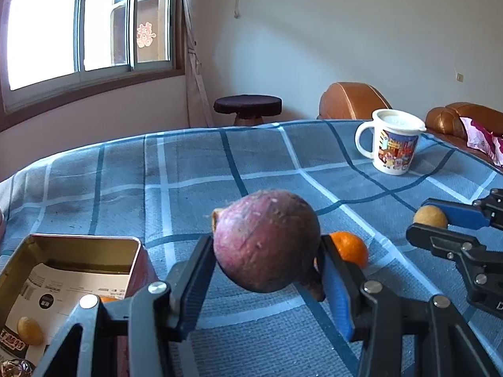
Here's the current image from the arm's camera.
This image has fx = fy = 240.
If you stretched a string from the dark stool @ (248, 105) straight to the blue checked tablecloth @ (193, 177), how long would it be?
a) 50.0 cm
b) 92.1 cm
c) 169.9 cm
c
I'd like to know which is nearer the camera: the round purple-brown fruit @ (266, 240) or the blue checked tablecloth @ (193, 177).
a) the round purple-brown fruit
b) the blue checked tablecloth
a
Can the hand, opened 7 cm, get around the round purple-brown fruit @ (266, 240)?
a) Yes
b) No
a
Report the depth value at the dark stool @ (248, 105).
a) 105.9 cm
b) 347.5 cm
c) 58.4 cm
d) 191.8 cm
d
